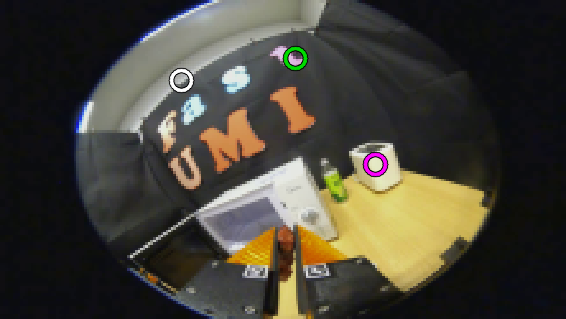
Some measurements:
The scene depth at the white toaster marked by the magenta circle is 15 in.
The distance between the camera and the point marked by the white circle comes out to 29 in.
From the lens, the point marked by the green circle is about 27 in away.
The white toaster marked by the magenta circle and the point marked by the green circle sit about 34 in from each other.
